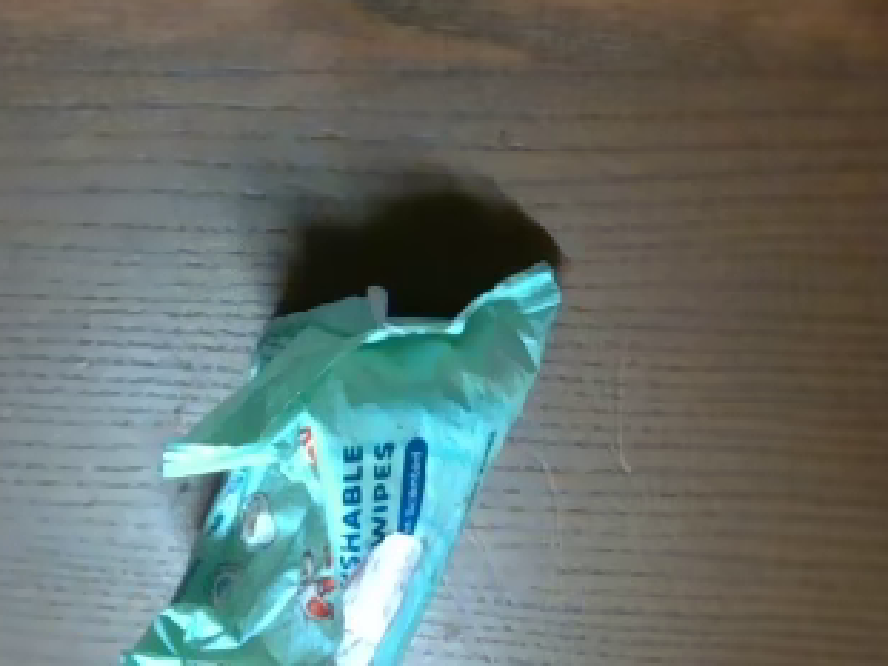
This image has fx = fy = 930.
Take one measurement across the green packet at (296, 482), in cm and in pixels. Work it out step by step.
Physical size ≈ 5.4 cm
Opposite edges: (190, 433), (446, 553)
Apparent size = √((446 − 190)² + (553 − 433)²) = 283 px
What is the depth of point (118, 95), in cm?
17.6
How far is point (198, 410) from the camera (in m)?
0.206
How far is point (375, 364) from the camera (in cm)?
15.9
